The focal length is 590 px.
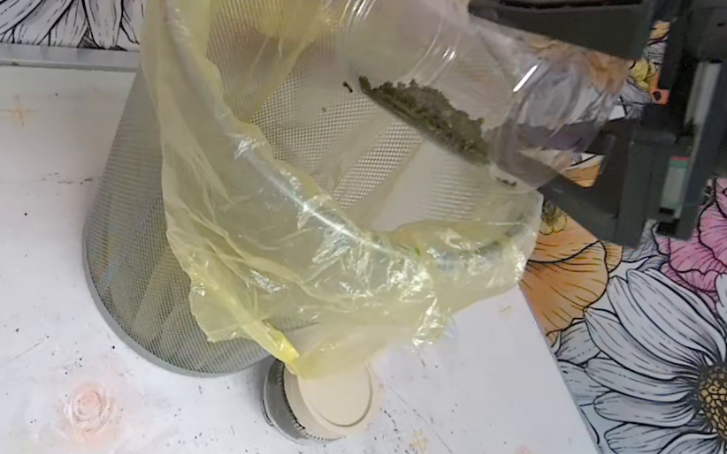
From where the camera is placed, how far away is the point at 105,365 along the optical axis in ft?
1.467

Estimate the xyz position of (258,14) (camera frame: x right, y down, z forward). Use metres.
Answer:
(-0.076, -0.141, 0.417)

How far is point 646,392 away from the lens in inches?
31.78

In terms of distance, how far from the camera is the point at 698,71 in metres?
0.266

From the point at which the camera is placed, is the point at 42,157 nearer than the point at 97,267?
No

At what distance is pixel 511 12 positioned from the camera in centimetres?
29.1

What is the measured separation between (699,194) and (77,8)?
0.523 m

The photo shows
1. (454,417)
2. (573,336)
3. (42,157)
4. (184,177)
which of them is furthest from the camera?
(573,336)

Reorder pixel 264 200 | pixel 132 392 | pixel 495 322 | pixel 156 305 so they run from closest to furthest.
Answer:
pixel 264 200, pixel 156 305, pixel 132 392, pixel 495 322

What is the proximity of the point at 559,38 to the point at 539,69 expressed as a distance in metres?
0.021

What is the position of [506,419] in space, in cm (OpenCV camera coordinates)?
(14.3, 19.5, 69.8)

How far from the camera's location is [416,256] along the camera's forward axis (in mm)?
290

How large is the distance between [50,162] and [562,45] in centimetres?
41.9

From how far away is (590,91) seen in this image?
303 millimetres

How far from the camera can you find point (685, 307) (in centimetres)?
77.5

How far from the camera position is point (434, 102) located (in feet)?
1.056

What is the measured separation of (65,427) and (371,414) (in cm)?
26.9

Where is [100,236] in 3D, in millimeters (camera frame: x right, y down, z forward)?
(-209, 7, 439)

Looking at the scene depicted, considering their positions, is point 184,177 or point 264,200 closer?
point 264,200

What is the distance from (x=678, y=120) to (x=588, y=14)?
5.5 cm

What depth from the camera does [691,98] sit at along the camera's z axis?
0.273 metres

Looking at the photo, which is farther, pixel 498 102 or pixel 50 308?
pixel 50 308

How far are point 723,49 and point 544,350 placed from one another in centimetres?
57.6
